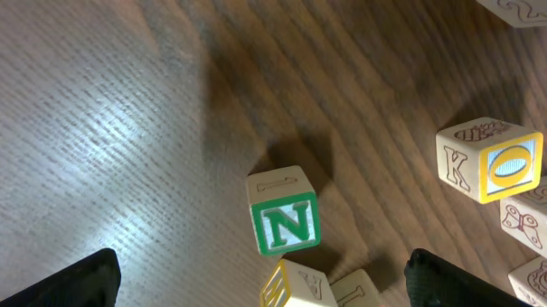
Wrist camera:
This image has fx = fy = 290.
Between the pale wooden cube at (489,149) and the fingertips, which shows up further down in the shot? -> the fingertips
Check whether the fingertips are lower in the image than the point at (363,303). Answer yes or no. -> no
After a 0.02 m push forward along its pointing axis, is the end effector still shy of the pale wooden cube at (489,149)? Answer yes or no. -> yes
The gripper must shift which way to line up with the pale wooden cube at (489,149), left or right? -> right
